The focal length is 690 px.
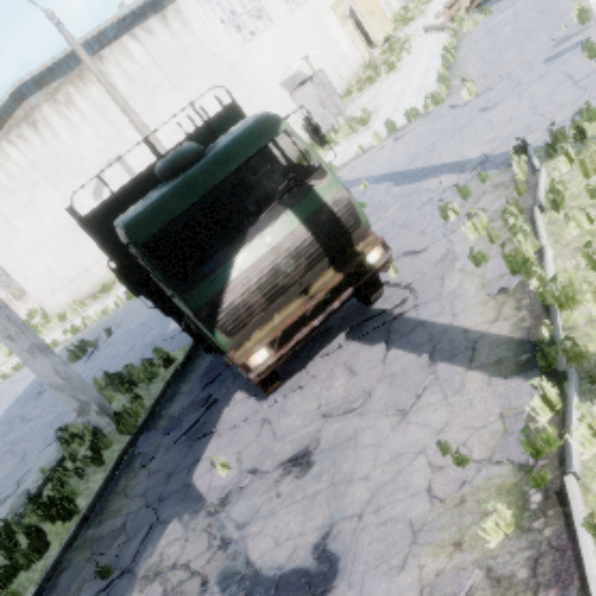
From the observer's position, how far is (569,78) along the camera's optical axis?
15518 millimetres

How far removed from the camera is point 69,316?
112 ft

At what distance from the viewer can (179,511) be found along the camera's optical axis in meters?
10.4

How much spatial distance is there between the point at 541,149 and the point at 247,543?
918cm

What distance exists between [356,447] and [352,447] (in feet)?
0.28

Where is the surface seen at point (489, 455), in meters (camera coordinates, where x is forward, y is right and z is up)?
(6.83, 2.01, -1.64)

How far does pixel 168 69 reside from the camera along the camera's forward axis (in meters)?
28.9

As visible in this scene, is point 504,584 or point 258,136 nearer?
point 504,584

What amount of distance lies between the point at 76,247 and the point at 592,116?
89.4ft

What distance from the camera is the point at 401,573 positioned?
630 centimetres

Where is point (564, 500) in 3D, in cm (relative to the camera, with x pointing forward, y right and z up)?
(570, 236, -179)

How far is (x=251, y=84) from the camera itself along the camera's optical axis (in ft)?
93.7

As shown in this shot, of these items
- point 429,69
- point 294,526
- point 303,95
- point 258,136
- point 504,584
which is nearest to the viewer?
point 504,584

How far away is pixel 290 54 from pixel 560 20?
15.6 m

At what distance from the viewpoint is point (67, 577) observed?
10946 millimetres

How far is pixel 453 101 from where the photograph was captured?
21.0 meters

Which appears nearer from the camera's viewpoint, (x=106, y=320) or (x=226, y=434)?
(x=226, y=434)

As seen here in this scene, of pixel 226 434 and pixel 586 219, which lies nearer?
pixel 586 219

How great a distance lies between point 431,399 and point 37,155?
92.8 ft

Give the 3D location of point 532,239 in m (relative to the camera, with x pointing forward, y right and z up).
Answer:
(9.71, 3.44, 0.84)

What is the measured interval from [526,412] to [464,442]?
75 centimetres

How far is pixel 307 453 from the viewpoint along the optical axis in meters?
9.20

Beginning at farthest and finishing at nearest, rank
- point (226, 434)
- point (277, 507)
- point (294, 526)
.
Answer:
1. point (226, 434)
2. point (277, 507)
3. point (294, 526)
